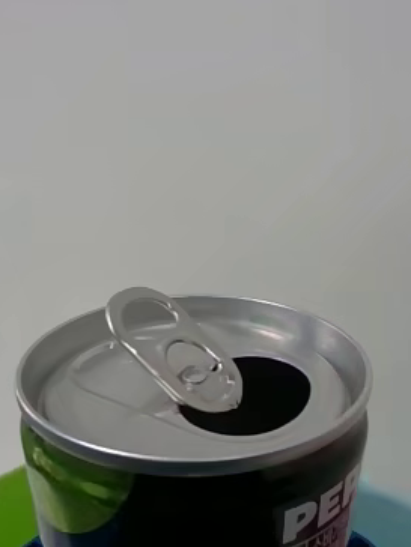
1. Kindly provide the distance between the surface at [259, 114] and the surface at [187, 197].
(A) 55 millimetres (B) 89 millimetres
(B)
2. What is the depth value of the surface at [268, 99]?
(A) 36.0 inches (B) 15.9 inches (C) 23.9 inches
(B)
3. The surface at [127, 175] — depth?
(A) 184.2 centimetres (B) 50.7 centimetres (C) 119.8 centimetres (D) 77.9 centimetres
(B)
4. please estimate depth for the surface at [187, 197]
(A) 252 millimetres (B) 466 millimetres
(B)
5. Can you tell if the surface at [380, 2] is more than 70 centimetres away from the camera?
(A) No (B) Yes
(A)
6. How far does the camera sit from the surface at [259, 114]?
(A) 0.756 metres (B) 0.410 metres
(B)
